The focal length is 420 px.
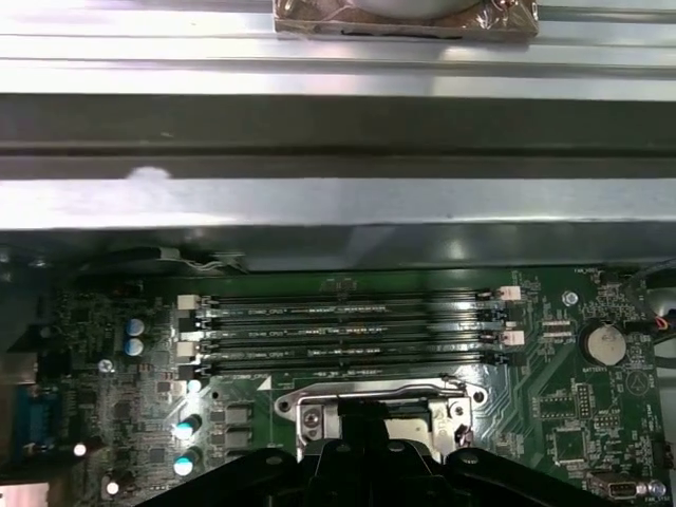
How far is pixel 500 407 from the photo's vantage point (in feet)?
0.677

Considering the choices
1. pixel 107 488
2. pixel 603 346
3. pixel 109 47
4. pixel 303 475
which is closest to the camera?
pixel 303 475

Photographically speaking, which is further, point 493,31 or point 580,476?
point 493,31

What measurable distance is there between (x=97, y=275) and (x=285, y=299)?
0.088m

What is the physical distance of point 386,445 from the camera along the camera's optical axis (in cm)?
11.9

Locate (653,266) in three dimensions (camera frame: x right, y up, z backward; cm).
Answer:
(16.5, -0.4, -21.5)

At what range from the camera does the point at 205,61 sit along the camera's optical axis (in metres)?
0.239

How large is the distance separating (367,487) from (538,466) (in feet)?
0.484

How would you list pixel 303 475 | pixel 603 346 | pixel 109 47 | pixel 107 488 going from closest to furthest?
pixel 303 475 → pixel 107 488 → pixel 603 346 → pixel 109 47

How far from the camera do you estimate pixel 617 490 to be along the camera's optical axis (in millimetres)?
193

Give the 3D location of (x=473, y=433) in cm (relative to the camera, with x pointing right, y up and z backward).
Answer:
(6.6, -8.4, -20.0)

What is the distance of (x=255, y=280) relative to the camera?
0.205m

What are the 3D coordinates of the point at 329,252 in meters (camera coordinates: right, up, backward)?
(-0.003, 0.003, -0.166)

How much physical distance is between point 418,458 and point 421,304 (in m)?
0.103

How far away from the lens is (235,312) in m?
0.201

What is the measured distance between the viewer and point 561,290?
0.216 m

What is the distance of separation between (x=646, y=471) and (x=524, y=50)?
24.4 cm

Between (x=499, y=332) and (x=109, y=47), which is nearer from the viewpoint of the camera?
(x=499, y=332)

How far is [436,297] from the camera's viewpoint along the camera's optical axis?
8.20 inches

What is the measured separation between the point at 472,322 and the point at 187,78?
0.205m

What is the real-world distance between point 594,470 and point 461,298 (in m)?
0.108

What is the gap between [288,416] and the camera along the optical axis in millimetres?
198
